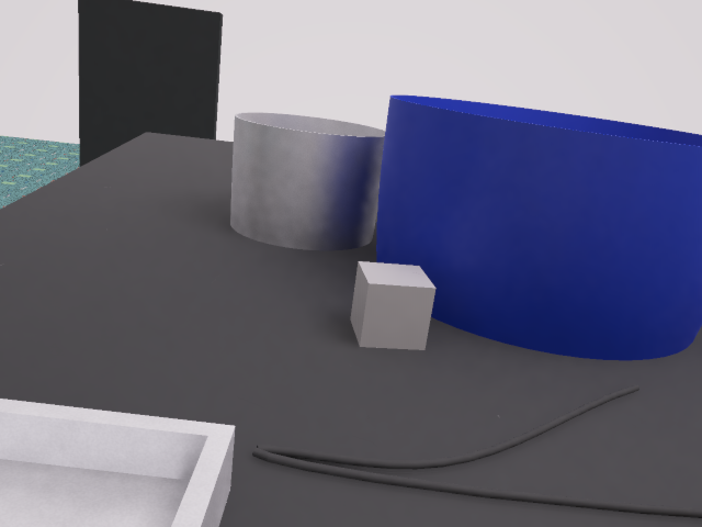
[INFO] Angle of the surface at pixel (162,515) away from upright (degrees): 90
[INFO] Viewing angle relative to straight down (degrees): 72
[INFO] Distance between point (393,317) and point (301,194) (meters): 0.16
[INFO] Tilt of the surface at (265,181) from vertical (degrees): 2
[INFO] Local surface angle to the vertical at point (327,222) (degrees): 2
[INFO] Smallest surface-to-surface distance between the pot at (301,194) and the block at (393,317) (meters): 0.12
